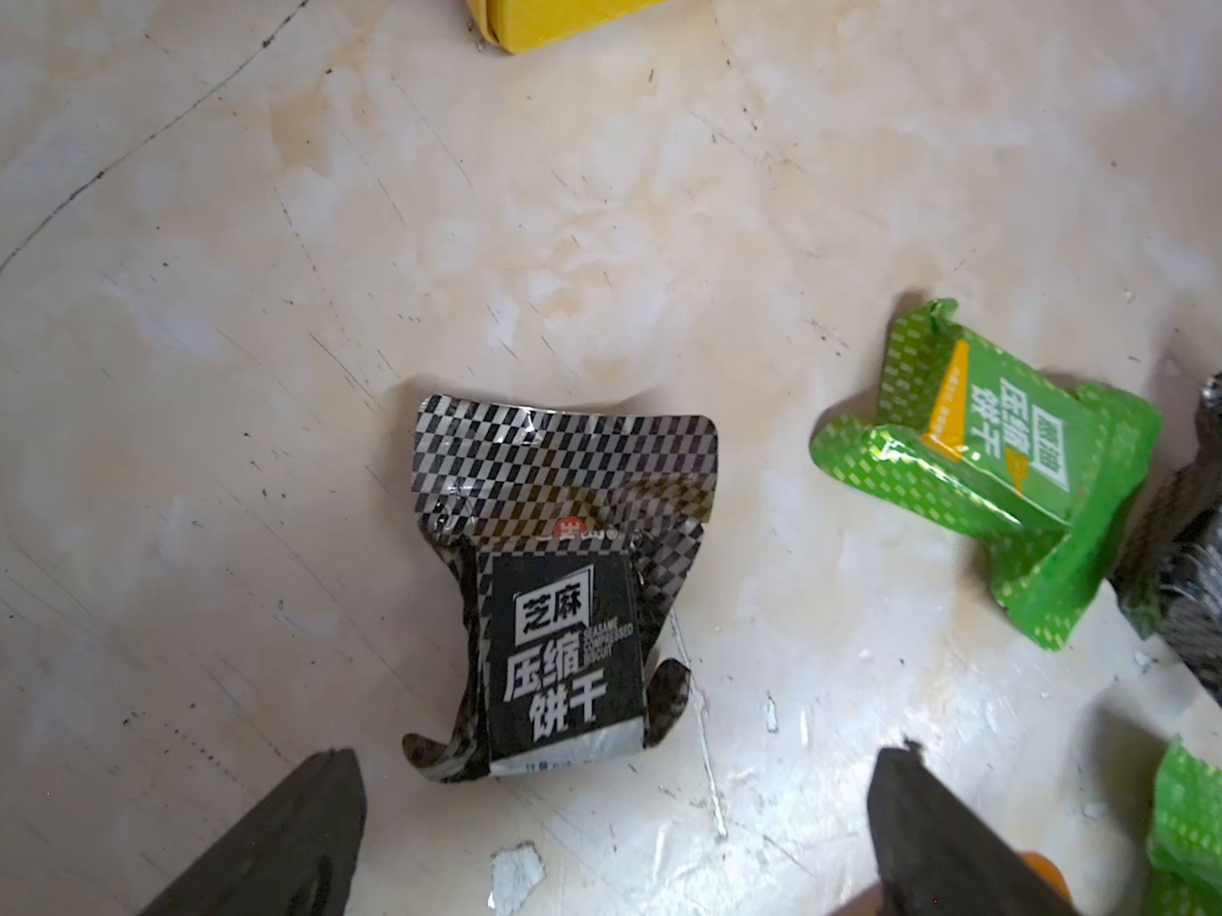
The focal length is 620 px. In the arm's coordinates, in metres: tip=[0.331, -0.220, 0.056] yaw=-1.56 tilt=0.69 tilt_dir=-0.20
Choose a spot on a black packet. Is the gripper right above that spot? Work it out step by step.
Black packet: pixel (553, 597)
Spot straight below the gripper: (582, 747)
Offset right in the image ≈ -0.006 m
Offset up in the image ≈ 0.026 m
Image right, in the arm's axes = (cos(yaw), sin(yaw)) = (cos(-1.56), sin(-1.56)) = (0.011, -1.000)
Image up, in the arm's axes = (-sin(yaw), cos(yaw)) = (1.000, 0.011)
Move = offset right × image right + offset up × image up = -0.006 × (0.011, -1.000) + 0.026 × (1.000, 0.011) = (0.026, 0.006) m
New position = tip + move = (0.331, -0.220) + (0.026, 0.006) = (0.357, -0.214) m
Length of the move = √(0.026² + 0.006²) = 0.027 m
Lined up (within 0.02 m)? 0.027 ≥ 0.02, so no
